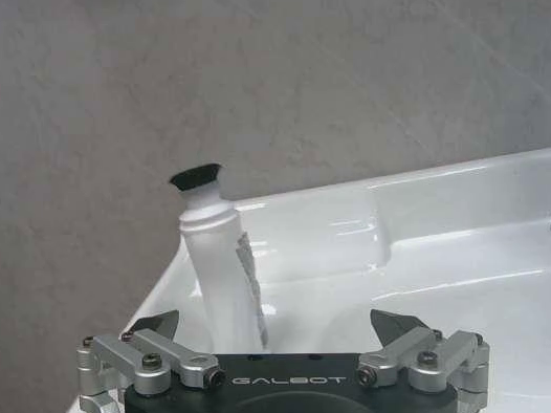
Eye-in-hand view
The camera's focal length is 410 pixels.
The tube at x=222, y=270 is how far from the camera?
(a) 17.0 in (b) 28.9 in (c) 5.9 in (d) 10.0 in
d
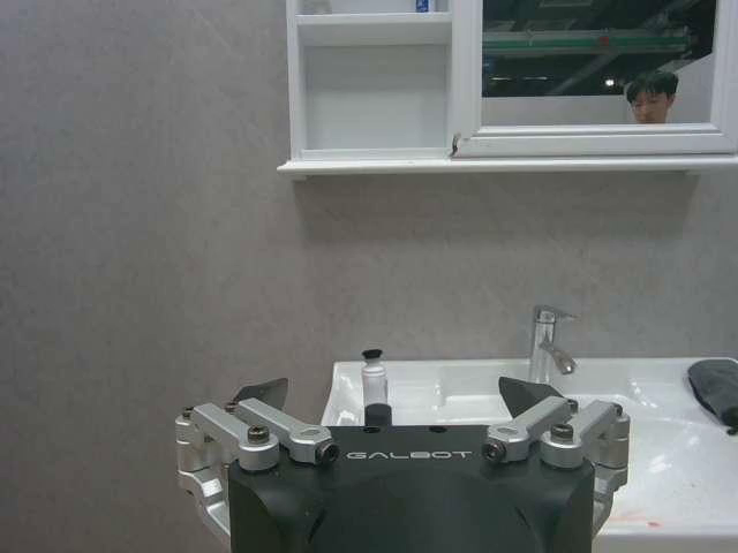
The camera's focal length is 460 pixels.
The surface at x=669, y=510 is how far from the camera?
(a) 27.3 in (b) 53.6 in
a
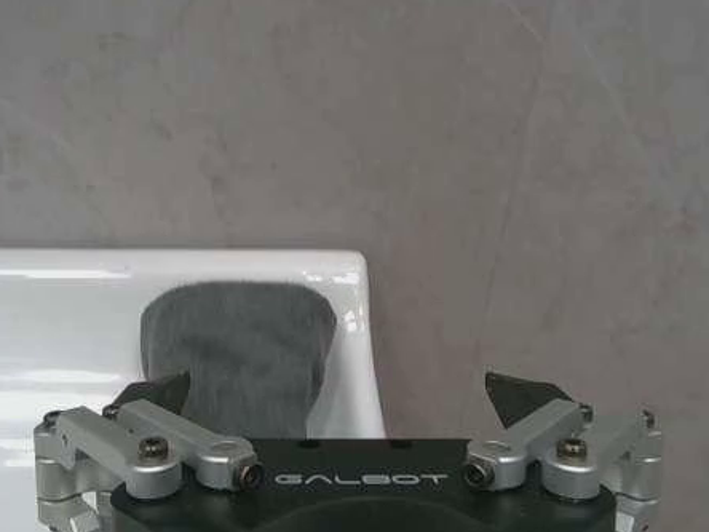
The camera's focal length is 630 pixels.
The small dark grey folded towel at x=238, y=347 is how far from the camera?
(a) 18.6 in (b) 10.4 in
b
